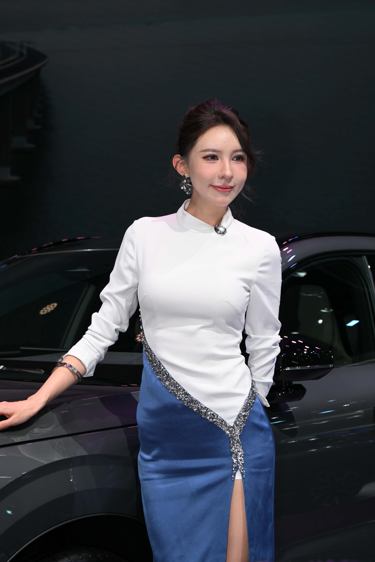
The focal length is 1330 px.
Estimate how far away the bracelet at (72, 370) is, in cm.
303.0
